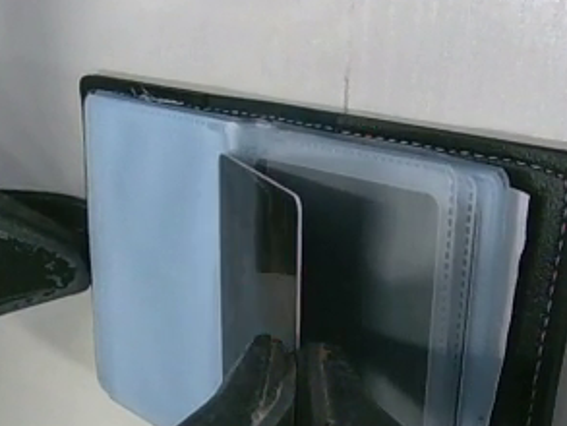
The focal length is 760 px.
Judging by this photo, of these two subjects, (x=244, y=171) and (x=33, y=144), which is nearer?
(x=244, y=171)

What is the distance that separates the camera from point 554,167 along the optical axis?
138mm

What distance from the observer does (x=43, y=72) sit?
259 mm

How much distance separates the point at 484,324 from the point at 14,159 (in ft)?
0.646

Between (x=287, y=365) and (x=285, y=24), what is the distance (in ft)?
0.295

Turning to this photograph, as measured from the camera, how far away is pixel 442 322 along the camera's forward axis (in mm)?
151

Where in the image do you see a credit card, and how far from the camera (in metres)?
[262,258], 0.180 metres

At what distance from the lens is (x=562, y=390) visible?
0.145 m

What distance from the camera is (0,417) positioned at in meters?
0.329

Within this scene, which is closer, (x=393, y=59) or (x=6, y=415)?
(x=393, y=59)

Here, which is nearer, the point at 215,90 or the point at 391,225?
the point at 391,225

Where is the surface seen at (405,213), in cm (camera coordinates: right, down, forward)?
(2.5, 0.0, 15.3)

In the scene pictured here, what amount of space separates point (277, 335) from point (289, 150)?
4.4 cm

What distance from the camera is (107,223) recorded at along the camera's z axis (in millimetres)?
228

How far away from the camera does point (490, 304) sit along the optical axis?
14.5 cm

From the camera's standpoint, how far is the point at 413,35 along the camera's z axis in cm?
15.7

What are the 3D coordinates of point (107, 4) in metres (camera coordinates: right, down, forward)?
(-0.051, -0.060, 0.228)

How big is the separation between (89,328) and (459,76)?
0.167 metres
